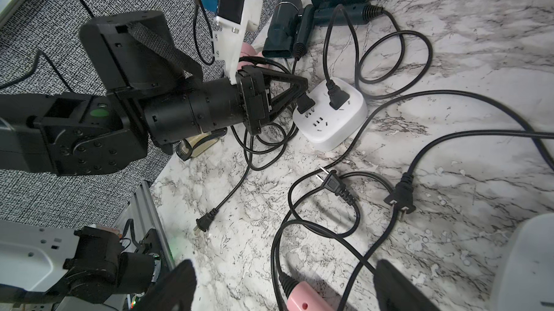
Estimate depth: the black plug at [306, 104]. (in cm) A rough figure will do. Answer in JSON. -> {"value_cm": 31}
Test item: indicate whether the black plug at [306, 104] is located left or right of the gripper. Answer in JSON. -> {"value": "right"}
